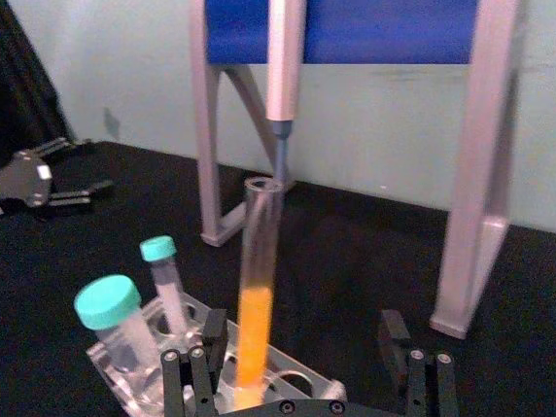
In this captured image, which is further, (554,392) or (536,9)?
(536,9)

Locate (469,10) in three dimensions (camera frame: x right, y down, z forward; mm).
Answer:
(120, -124, 232)

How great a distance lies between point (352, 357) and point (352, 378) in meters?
0.018

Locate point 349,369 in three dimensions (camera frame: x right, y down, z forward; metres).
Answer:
(0.056, 0.126, 0.300)

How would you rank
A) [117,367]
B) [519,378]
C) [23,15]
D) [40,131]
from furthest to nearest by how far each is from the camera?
1. [40,131]
2. [23,15]
3. [519,378]
4. [117,367]

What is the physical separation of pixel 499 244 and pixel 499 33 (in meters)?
0.216

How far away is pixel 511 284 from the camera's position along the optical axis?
1.113 ft

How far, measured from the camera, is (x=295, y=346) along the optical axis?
0.327 meters

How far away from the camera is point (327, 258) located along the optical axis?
0.415 meters

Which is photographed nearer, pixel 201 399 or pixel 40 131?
pixel 201 399

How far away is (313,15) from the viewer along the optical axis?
30.0 centimetres

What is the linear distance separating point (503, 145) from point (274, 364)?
0.828 ft

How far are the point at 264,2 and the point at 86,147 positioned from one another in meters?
0.250

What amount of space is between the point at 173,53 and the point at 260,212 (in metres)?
0.504

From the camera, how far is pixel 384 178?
485mm

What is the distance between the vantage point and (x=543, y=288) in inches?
12.96

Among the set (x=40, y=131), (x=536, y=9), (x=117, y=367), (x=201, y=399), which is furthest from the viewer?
(x=40, y=131)

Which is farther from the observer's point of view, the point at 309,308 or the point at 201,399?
the point at 309,308

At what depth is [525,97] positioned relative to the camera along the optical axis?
344mm

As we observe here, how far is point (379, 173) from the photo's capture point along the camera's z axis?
48.5 centimetres

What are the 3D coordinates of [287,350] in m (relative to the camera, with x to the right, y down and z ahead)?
(0.008, 0.119, 0.324)

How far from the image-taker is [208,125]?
407mm

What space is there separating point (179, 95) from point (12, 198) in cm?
34.9
